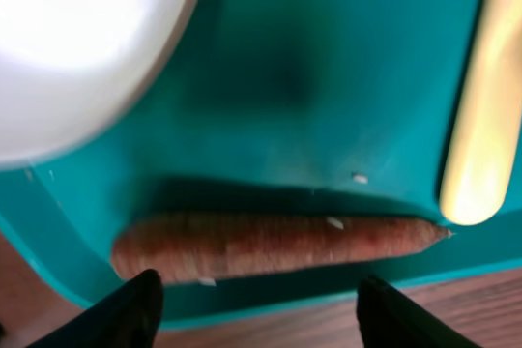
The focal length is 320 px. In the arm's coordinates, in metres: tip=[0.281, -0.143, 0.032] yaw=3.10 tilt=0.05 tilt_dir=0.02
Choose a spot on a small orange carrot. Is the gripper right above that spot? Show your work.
Small orange carrot: pixel (275, 246)
Spot straight below the gripper: (263, 223)
Gap right in the image ≈ 0.005 m
Gap up in the image ≈ -0.007 m
Image right, in the arm's axes = (cos(yaw), sin(yaw)) = (cos(3.10), sin(3.10)) = (-0.999, 0.042)
Image up, in the arm's axes = (-sin(yaw), cos(yaw)) = (-0.042, -0.999)
Move = gap right × image right + gap up × image up = 0.005 × (-0.999, 0.042) + (-0.007) × (-0.042, -0.999) = (-0.005, 0.007) m
Target = tip + move = (0.281, -0.143) + (-0.005, 0.007) = (0.276, -0.136) m
Length of the move = √((-0.005)² + 0.007²) = 0.009 m
Lined up (within 0.02 m)? 0.009 < 0.02, so yes
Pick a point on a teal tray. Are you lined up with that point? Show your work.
Teal tray: pixel (318, 116)
Spot straight below the gripper: (263, 223)
Gap right in the image ≈ 0.019 m
Gap up in the image ≈ 0.043 m
Image right, in the arm's axes = (cos(yaw), sin(yaw)) = (cos(3.10), sin(3.10)) = (-0.999, 0.042)
Image up, in the arm's axes = (-sin(yaw), cos(yaw)) = (-0.042, -0.999)
Move = gap right × image right + gap up × image up = 0.019 × (-0.999, 0.042) + 0.043 × (-0.042, -0.999) = (-0.021, -0.042) m
Target = tip + move = (0.281, -0.143) + (-0.021, -0.042) = (0.260, -0.185) m
Length of the move = √((-0.021)² + (-0.042)²) = 0.047 m
Lined up (within 0.02 m)? 0.047 ≥ 0.02, so no
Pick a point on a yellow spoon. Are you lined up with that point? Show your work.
Yellow spoon: pixel (487, 116)
Spot straight below the gripper: (263, 223)
Gap right in the image ≈ 0.071 m
Gap up in the image ≈ 0.046 m
Image right, in the arm's axes = (cos(yaw), sin(yaw)) = (cos(3.10), sin(3.10)) = (-0.999, 0.042)
Image up, in the arm's axes = (-sin(yaw), cos(yaw)) = (-0.042, -0.999)
Move = gap right × image right + gap up × image up = 0.071 × (-0.999, 0.042) + 0.046 × (-0.042, -0.999) = (-0.073, -0.043) m
Target = tip + move = (0.281, -0.143) + (-0.073, -0.043) = (0.208, -0.186) m
Length of the move = √((-0.073)² + (-0.043)²) = 0.085 m
Lined up (within 0.02 m)? 0.085 ≥ 0.02, so no
